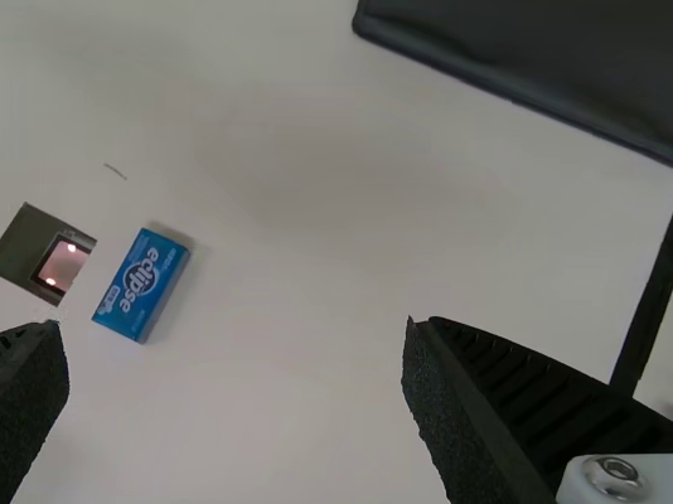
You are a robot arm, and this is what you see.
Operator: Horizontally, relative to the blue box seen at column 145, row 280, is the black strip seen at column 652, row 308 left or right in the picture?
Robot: Right.
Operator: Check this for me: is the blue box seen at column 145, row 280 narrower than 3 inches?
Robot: Yes.
